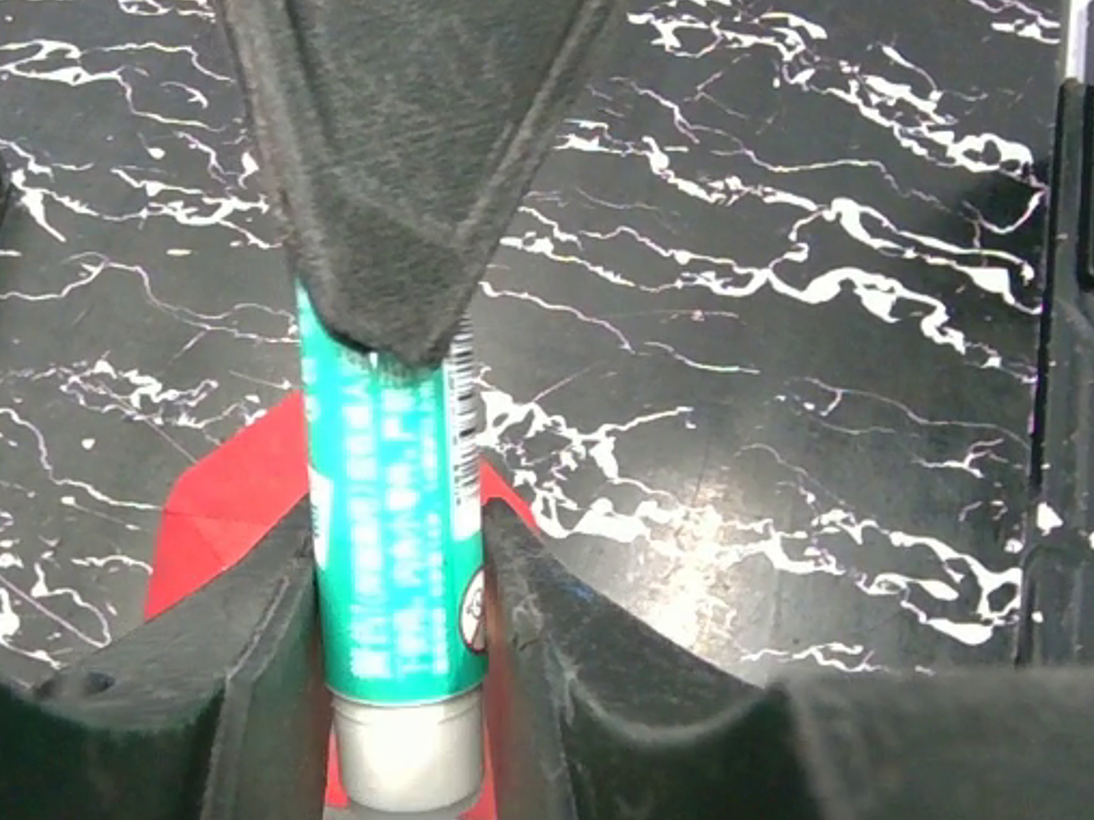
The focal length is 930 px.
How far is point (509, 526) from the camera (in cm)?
12.7
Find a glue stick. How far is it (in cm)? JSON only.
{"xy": [388, 416], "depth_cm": 10.2}
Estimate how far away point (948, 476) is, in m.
0.423
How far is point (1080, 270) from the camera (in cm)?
46.2
